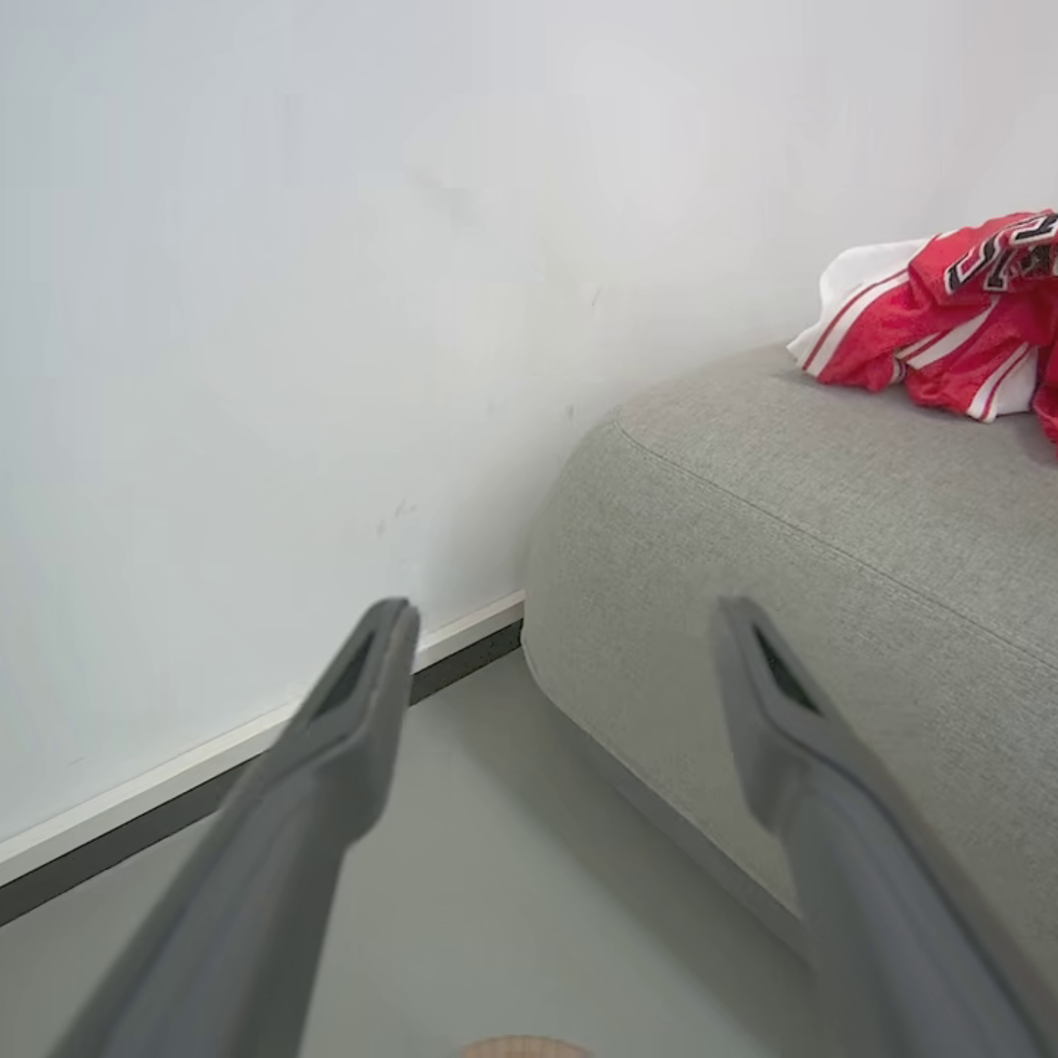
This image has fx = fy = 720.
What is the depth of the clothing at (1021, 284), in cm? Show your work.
Real size ≈ 11.4 cm
Edges: (977, 418), (1046, 212)
Apparent size = √((1046 - 977)² + (418 - 212)²) = 217 px
Distance from the camera = focal length · real size / apparent size = 720 · 11.4 / 217 = 37.8 cm
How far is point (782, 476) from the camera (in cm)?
40.7
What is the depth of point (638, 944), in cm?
52.2
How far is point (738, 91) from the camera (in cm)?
58.8
